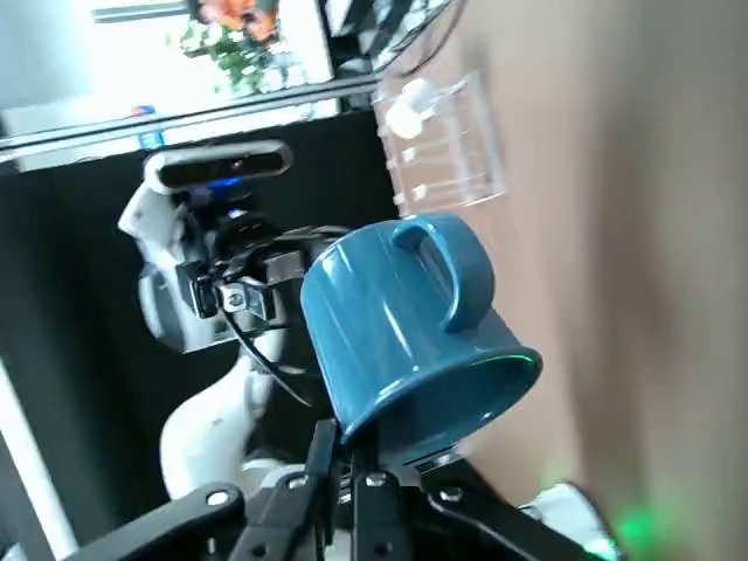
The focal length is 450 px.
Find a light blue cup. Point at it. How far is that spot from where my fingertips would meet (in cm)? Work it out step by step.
Where the fingertips would meet: at (350, 441), depth ≈ 15.6 cm
Light blue cup: at (422, 362), depth ≈ 13.1 cm
Forward = object depth − fingertip depth = 13.1 − 15.6 = -2.5 cm
Right of the fingertips ≈ 2.2 cm
Down from the fingertips ≈ -3.1 cm
Straight-line distance = √(forward² + right² + down²) = √((-2.5)² + 2.2² + (-3.1)²) = 4.5 cm
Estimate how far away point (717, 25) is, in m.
0.42
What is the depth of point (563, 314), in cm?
75.3
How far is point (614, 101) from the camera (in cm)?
54.6
